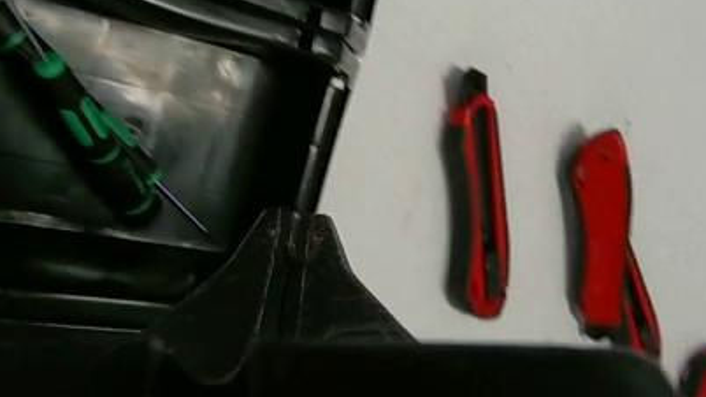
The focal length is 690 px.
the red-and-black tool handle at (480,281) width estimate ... 29mm
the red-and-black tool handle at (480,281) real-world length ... 151mm
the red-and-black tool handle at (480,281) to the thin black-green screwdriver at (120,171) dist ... 233mm
